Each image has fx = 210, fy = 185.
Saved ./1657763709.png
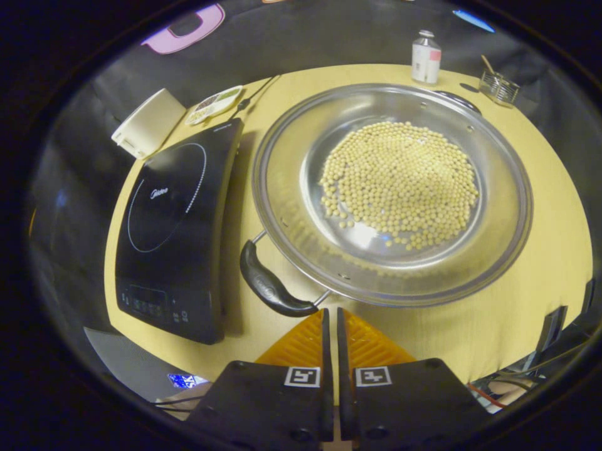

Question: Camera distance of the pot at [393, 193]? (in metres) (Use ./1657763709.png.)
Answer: 0.200

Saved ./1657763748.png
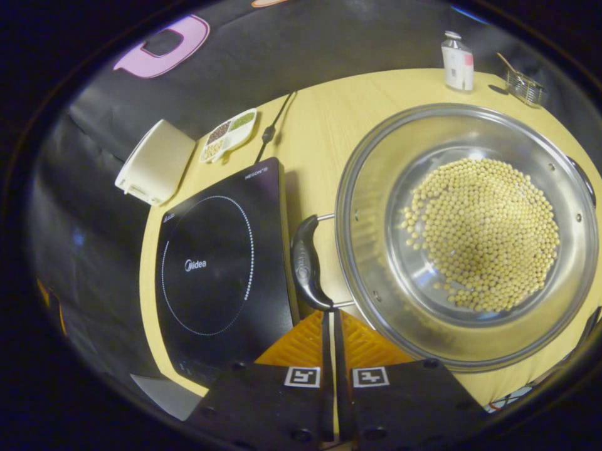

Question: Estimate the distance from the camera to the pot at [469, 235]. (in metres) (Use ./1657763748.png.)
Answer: 0.149

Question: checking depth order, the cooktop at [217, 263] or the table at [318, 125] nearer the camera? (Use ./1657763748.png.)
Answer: cooktop

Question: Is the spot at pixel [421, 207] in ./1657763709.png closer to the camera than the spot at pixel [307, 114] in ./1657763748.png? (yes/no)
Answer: yes

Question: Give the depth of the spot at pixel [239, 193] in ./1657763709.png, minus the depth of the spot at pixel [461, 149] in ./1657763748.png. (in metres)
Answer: 0.109

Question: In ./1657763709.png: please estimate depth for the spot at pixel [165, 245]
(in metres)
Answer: 0.212

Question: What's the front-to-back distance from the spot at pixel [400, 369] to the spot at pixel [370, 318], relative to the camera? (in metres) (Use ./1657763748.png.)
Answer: 0.057

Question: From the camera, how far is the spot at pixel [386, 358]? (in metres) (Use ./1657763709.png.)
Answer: 0.071

